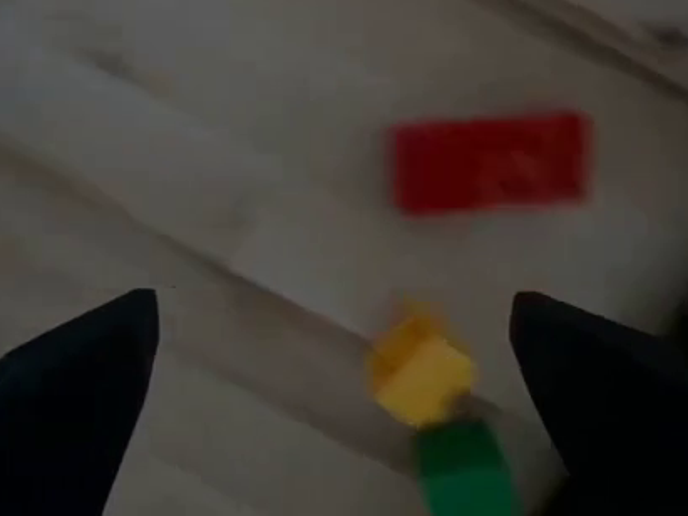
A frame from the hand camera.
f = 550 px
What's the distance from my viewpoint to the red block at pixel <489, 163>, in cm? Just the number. 18.6
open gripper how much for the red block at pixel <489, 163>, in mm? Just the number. 29
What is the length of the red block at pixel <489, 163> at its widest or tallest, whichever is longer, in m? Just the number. 0.064
